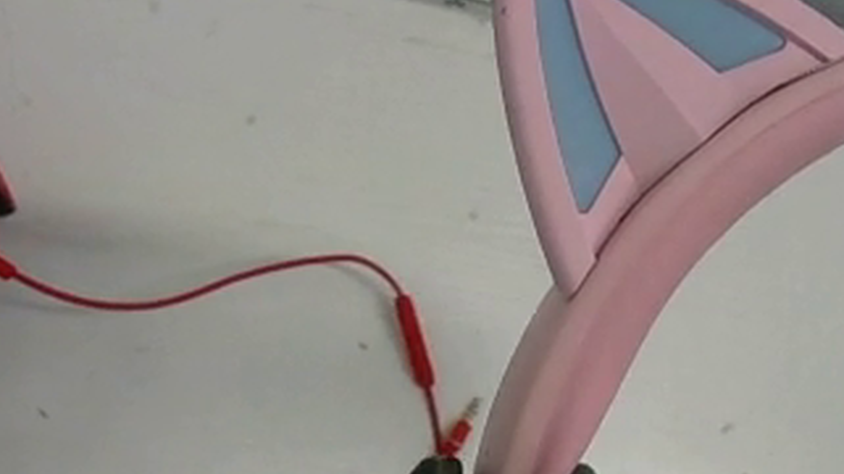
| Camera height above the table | 0.444 m |
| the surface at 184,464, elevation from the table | 0.000 m |
